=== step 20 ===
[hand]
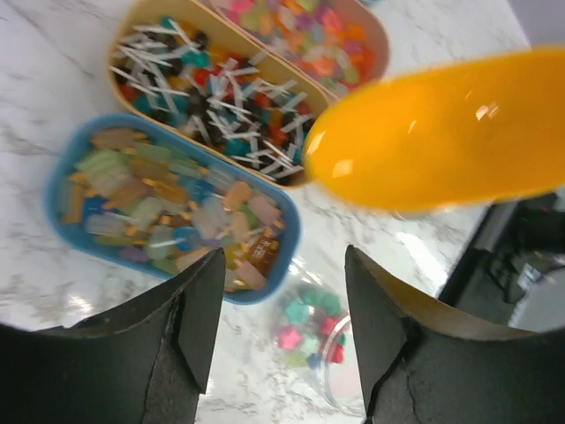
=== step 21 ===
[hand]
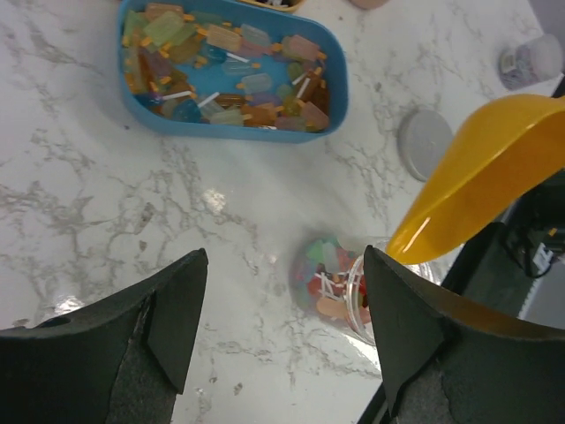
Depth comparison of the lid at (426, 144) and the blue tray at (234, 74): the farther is the lid.
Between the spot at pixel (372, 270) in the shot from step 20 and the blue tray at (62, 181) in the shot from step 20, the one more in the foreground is the spot at pixel (372, 270) in the shot from step 20.
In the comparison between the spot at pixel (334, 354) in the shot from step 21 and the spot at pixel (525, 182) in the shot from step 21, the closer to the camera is the spot at pixel (525, 182) in the shot from step 21.
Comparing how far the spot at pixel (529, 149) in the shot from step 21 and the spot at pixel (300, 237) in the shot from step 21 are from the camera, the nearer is the spot at pixel (529, 149) in the shot from step 21.
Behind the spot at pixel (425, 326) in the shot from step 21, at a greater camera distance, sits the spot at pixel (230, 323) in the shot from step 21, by 0.219 meters.
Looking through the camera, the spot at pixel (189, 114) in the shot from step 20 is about 0.285 meters away.
